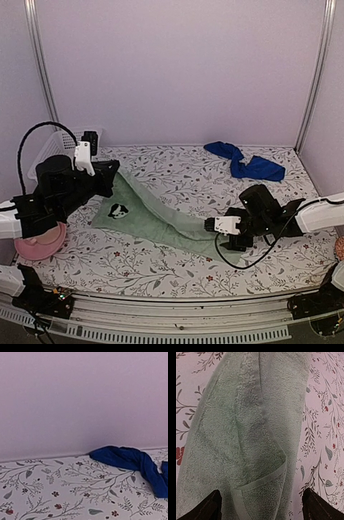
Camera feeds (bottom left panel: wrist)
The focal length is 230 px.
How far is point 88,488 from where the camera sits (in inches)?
21.71

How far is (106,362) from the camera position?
58.9 centimetres

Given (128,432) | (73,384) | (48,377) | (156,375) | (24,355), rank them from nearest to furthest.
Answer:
(24,355) → (48,377) → (73,384) → (156,375) → (128,432)

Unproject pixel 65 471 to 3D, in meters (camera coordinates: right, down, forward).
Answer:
(-0.048, 0.092, 0.598)

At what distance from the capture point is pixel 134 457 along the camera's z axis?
65.8cm

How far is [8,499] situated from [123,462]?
0.342m

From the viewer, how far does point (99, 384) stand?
0.615 metres

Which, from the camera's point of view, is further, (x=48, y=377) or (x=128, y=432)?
(x=128, y=432)

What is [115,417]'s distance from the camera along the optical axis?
27.25 inches

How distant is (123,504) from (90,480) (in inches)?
4.31

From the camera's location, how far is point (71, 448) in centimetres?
68.3

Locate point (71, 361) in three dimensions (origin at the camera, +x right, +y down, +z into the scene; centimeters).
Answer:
(-3.1, -18.4, 55.2)

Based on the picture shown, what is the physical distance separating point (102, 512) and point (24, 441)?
280 millimetres

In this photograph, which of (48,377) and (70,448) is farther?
(70,448)

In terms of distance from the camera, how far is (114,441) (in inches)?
29.07

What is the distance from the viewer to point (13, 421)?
0.563 metres

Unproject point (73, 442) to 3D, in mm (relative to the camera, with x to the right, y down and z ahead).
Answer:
(-30, 18, 674)

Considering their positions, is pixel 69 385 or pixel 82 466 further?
pixel 82 466

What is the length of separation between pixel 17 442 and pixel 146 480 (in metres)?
0.369

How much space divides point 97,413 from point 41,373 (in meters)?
0.206

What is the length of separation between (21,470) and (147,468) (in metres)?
0.341

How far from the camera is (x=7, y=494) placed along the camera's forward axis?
0.480 metres

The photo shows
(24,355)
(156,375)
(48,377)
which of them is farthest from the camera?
(156,375)
